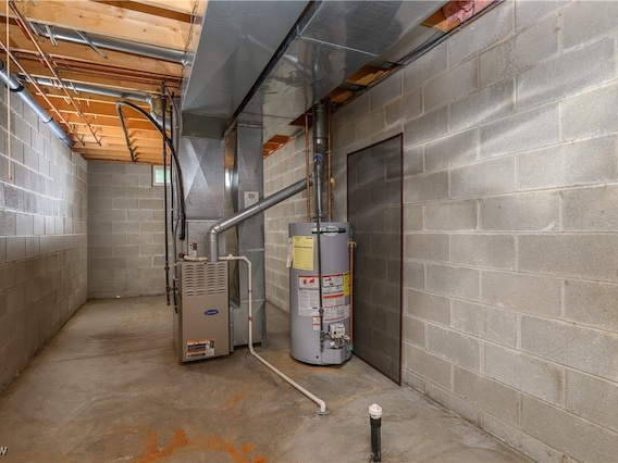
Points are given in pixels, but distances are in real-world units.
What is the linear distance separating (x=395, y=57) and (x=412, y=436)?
7.79ft

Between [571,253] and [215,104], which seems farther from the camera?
[215,104]

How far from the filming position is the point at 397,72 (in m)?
2.41

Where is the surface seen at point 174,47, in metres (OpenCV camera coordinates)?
(-0.89, -1.22, 2.13)

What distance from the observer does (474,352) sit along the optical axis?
6.19ft

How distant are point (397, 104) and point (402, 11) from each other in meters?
0.96

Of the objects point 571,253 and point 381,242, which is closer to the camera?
point 571,253

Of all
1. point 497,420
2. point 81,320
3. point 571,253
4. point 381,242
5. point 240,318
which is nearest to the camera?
point 571,253

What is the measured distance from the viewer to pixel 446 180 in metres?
2.04

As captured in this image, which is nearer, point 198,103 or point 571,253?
point 571,253

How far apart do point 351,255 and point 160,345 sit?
6.84ft

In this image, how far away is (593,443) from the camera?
141 cm

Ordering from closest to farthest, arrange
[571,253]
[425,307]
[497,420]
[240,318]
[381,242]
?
[571,253], [497,420], [425,307], [381,242], [240,318]

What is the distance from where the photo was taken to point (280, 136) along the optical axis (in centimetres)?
423

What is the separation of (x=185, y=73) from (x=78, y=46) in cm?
75

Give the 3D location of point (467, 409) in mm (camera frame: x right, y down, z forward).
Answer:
(903, 1020, 1931)

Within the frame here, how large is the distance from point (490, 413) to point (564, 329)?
2.10 feet

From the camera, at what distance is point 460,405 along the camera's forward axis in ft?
6.47

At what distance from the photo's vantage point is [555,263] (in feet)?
5.01

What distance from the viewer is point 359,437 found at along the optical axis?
1772 mm

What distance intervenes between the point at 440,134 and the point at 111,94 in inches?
107

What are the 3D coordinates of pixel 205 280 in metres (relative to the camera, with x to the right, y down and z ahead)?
(-0.88, 0.42, 2.74)

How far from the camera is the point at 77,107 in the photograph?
304 centimetres
